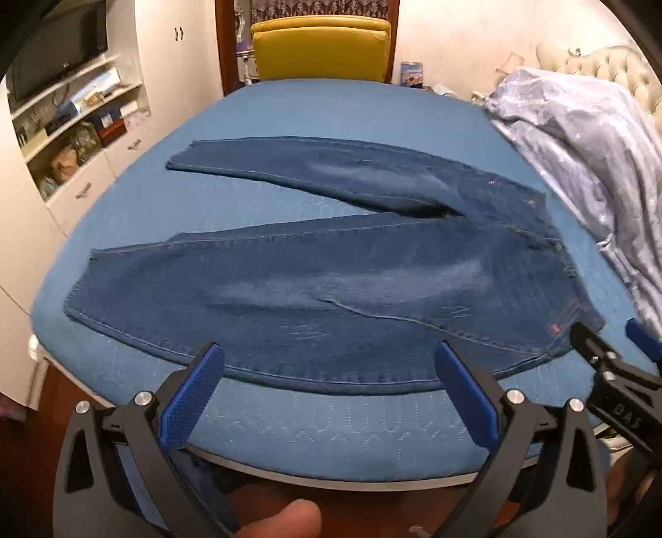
[INFO] range the spot at [190, 244] to the bed @ [331, 422]: 12 inches
[INFO] depth reading for the spot at [243, 163]: 19 inches
